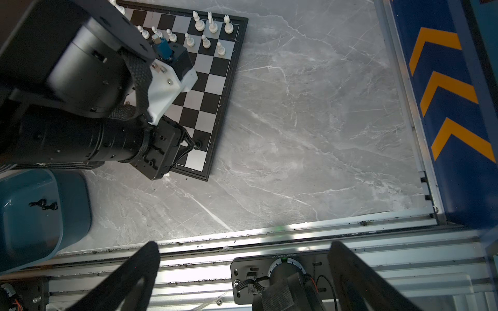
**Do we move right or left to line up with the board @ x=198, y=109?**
left

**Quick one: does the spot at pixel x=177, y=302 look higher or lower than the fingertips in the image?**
lower

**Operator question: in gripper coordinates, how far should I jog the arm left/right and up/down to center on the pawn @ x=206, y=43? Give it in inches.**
left by 2.7 inches; up by 4.3 inches

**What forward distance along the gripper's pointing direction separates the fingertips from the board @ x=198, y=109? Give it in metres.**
0.284 metres

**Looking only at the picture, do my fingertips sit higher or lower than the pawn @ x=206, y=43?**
lower

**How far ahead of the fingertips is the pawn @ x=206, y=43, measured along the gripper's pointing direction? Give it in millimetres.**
345 millimetres

